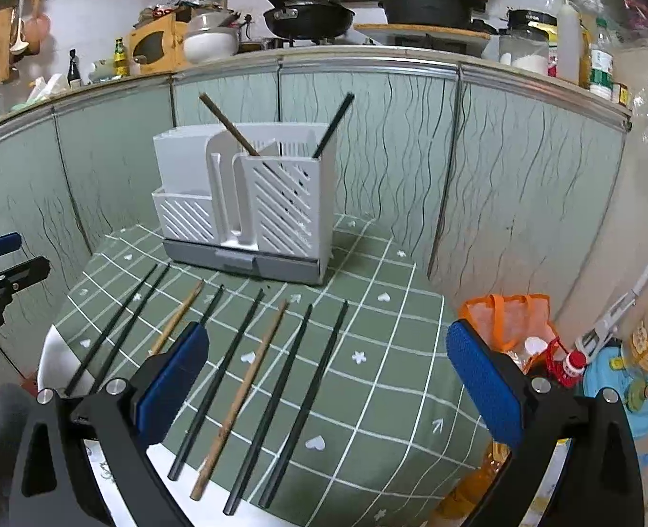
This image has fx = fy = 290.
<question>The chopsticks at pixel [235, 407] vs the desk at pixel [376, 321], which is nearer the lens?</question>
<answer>The chopsticks.</answer>
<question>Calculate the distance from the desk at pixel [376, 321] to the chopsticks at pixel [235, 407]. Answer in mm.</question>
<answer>About 178 millimetres.</answer>
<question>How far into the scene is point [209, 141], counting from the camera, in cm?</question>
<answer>About 29.7 centimetres.</answer>
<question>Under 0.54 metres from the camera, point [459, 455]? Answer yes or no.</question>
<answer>Yes.</answer>
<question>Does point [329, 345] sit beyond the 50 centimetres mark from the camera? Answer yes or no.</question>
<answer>No.</answer>
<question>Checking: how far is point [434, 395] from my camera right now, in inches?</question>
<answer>About 9.5 inches.</answer>
